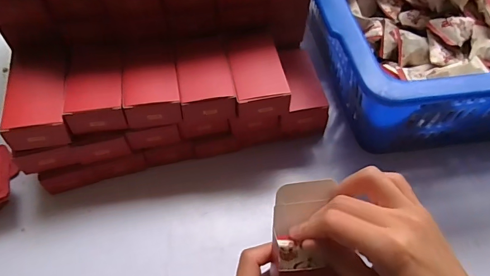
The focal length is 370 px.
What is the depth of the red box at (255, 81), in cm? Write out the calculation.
Endpoints: (255, 34), (269, 116)
Physical span ~ 8.4 cm
Span in pixels = sqrt((269 - 255)**2 + (116 - 34)**2) = 83 px
Distance from the camera = focal length * physical span / span in pixels = 370 * 8.4 / 83 = 37.4 cm
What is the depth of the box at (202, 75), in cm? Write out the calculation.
Endpoints: (205, 38), (205, 120)
Physical span ~ 8.3 cm
Span in pixels = 120 - 38 = 82 px
Distance from the camera = focal length * physical span / span in pixels = 370 * 8.3 / 82 = 37.5 cm
